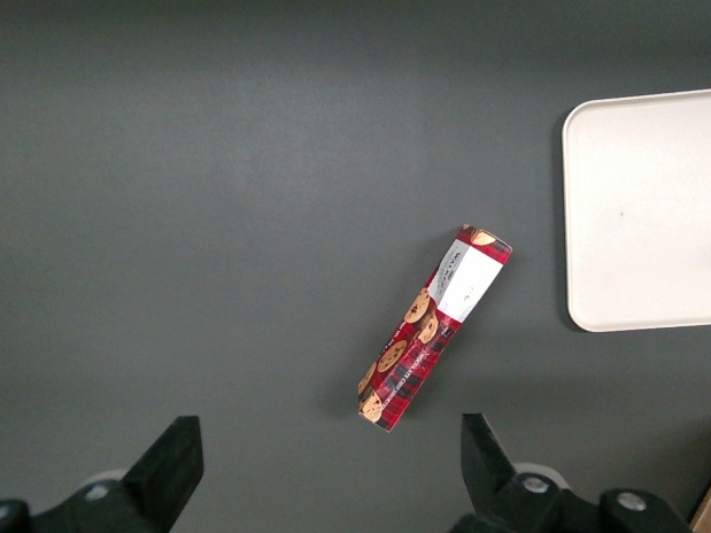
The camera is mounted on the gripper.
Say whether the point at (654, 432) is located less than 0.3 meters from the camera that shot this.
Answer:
No.
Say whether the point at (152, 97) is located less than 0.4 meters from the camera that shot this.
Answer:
No.
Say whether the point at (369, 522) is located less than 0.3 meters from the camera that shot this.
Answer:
No.
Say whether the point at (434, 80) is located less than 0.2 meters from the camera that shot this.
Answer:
No.
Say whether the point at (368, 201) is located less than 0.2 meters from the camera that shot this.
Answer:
No.
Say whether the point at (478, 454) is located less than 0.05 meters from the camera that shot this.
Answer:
No.
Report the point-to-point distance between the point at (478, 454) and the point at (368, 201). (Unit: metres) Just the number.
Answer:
0.432
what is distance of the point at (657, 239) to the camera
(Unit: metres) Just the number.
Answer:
0.514
